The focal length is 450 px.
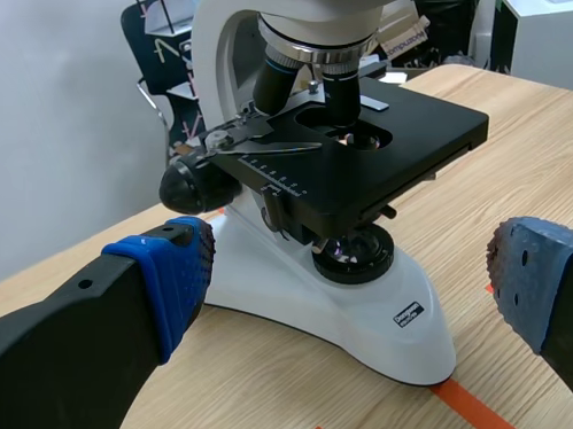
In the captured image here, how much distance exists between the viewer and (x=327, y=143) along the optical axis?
0.272 meters

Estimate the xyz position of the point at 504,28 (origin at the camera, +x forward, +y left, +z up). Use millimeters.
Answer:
(2079, -1015, 869)

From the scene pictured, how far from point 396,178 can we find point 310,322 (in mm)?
168

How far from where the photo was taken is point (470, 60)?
2541mm

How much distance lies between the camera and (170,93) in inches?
52.24

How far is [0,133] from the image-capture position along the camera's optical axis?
3.713 feet

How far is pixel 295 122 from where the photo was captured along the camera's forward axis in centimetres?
29.8

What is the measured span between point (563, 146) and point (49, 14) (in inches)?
49.14

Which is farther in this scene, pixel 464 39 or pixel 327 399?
pixel 464 39

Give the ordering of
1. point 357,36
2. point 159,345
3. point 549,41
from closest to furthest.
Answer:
point 159,345, point 357,36, point 549,41

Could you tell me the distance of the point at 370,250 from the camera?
13.46 inches

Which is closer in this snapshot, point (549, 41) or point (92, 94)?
point (92, 94)

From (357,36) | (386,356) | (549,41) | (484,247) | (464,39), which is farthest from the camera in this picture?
(464,39)

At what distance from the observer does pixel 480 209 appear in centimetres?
49.6

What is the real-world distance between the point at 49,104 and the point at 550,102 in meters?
1.186

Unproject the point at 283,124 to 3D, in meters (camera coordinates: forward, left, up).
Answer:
(0.297, 0.002, 0.058)

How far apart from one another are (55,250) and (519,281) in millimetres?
1399

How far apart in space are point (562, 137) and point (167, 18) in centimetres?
89.8

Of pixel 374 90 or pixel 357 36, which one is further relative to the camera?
pixel 374 90

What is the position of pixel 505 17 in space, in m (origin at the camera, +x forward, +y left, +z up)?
(2.066, -1.014, 0.911)

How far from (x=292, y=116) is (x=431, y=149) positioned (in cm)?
9.6

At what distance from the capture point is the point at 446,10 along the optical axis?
7.938 feet

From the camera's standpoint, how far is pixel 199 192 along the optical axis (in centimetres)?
32.7
